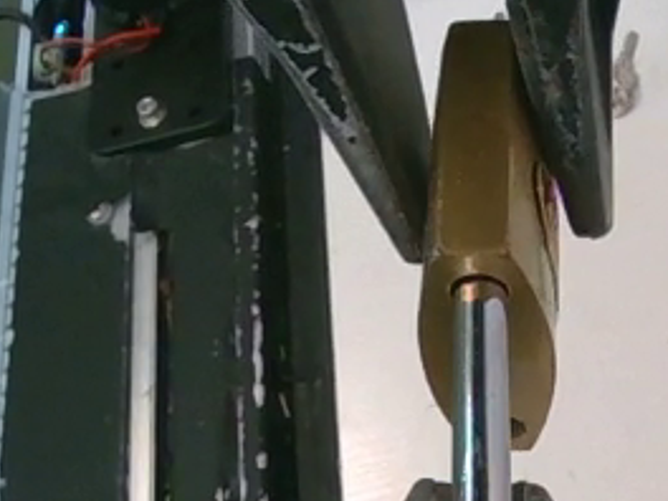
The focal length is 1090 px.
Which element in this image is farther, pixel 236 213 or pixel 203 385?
pixel 236 213

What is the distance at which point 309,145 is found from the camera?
0.520 meters

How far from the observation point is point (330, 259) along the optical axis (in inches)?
18.79

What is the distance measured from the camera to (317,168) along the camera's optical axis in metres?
0.511

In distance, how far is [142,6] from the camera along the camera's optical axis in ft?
1.852

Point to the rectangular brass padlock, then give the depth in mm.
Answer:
(492,228), 127 mm

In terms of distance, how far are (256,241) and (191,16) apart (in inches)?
5.24

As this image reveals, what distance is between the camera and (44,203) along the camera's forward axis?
541 millimetres

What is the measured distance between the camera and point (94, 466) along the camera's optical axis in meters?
0.461

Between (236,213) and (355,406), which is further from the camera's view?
(236,213)

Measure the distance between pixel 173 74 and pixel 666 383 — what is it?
28.3 centimetres

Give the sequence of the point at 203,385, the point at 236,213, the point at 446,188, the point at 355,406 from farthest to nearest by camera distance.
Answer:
the point at 236,213
the point at 203,385
the point at 355,406
the point at 446,188

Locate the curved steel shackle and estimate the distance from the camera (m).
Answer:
(489, 421), 0.118 m

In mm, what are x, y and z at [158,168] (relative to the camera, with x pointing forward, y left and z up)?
(531, 79, 36)

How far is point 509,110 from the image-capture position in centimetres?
14.1

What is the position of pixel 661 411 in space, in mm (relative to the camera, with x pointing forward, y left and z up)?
(392, -122, -59)

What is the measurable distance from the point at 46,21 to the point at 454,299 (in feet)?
1.691

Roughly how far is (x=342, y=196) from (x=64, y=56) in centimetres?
17.8

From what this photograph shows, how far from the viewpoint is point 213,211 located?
508 mm
